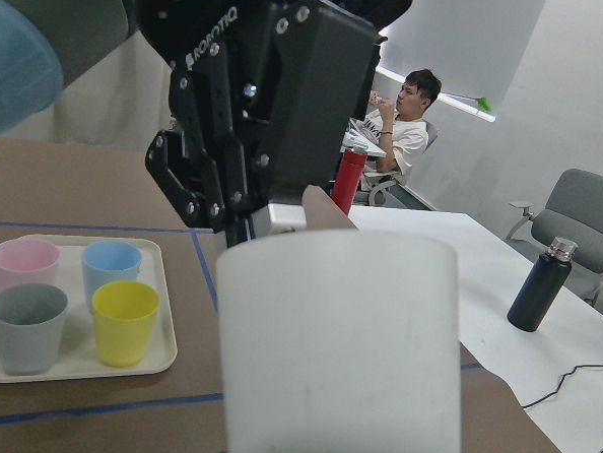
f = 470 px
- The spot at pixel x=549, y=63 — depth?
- approximately 2702 mm
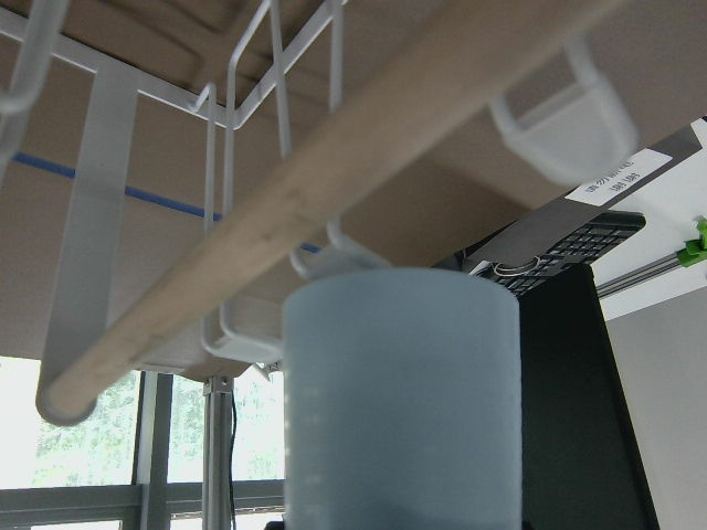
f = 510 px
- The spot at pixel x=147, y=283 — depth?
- approximately 475 mm
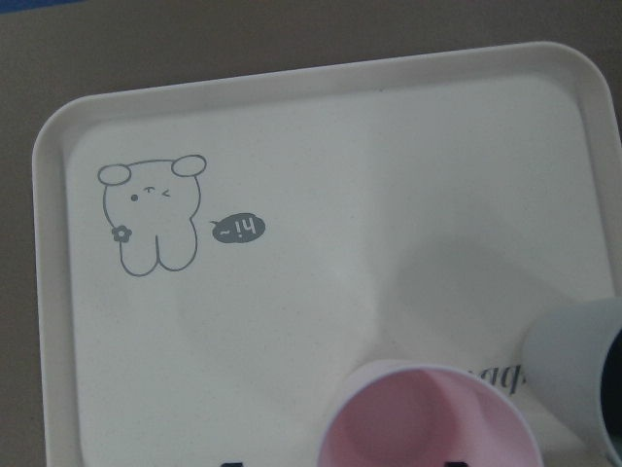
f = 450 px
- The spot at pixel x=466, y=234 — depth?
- approximately 242 mm
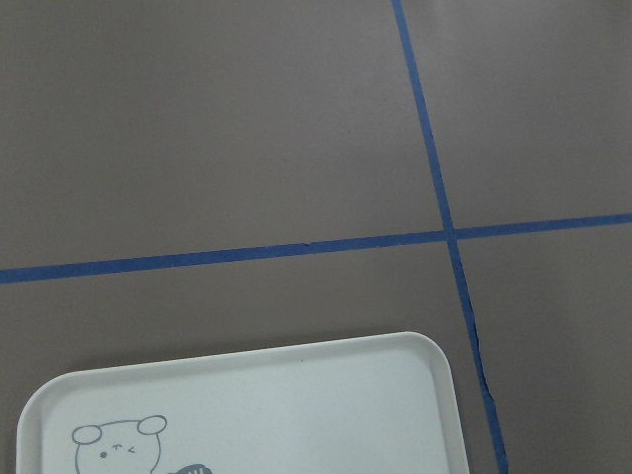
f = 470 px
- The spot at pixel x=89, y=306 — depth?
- approximately 333 mm
